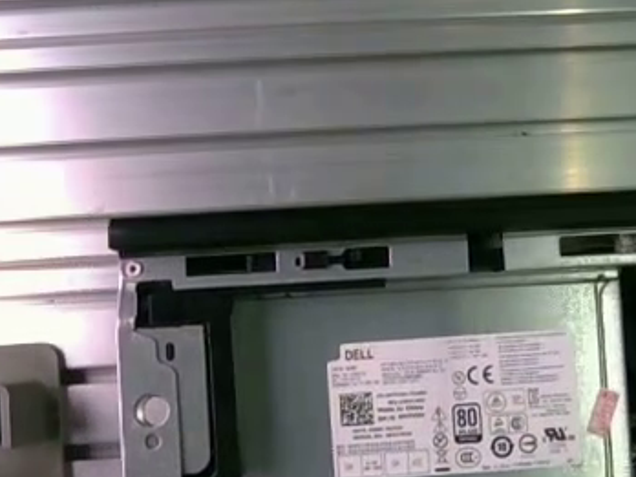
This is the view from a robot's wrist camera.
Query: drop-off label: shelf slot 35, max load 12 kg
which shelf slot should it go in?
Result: it should go in shelf slot 35.
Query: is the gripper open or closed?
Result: i can't tell, since the gripper's jaws aren't clearly visible in this photo.
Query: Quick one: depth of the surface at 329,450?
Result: Approx. 0.217 m
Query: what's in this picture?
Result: an open metal computer chassis with a labelled dell power supply inside, sitting on a ridged silvery metal surface.
